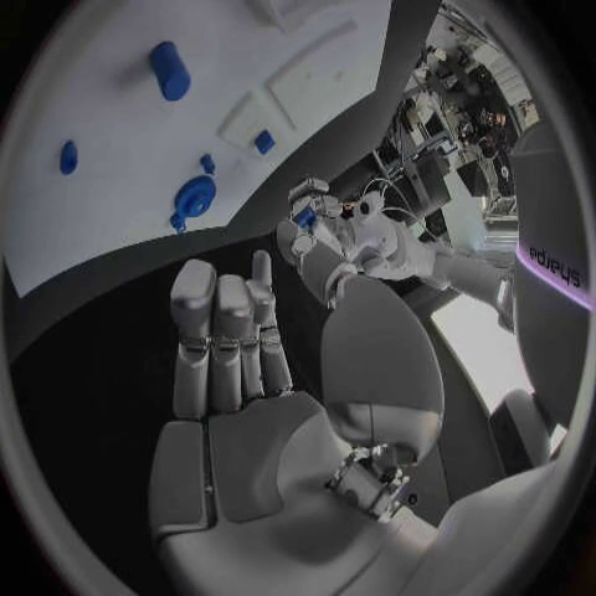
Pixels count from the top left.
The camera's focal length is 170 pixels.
Query: Which one is closer up, the spot at <236, 121> or the spot at <193, 241>?
Result: The spot at <236, 121>
Query: The spot at <313, 147> and the spot at <258, 145>: which one is nearer to the camera?
Result: The spot at <258, 145>
Query: Looking at this photo, what's the depth of the spot at <234, 171>, in millimetres?
Result: 216 millimetres
Query: Length of the straight line joining the spot at <236, 121> and the spot at <330, 174>, in millimetres?
Result: 536 millimetres
Query: How far is the spot at <162, 181> to the spot at <258, 145>, in millimetres?
Result: 120 millimetres
Query: Judging from the image, how far is the spot at <193, 241> from the spot at <234, 171>, in millimetres?
Result: 175 millimetres
